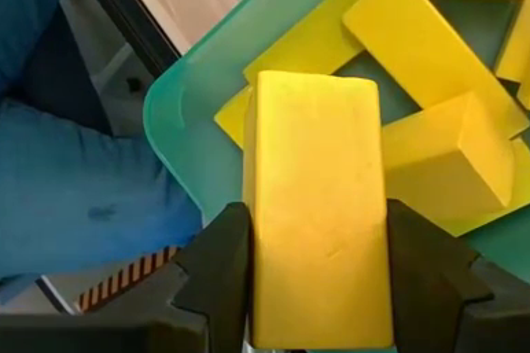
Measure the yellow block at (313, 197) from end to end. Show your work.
True size ~ 5.9 cm
Edges: (307, 75), (322, 348)
Size in pixels = sqrt((322 - 307)**2 + (348 - 75)**2) = 273 px
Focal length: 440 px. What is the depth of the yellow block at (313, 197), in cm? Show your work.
Distance = focal length * true size / size in pixels = 440 * 5.9 / 273 = 9.5 cm
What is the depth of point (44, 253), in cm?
71.6
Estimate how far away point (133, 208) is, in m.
0.695
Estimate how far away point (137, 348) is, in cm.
4.0
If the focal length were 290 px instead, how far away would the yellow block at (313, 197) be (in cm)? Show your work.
Distance = focal length * true size / size in pixels = 290 * 5.9 / 273 = 6.3 cm
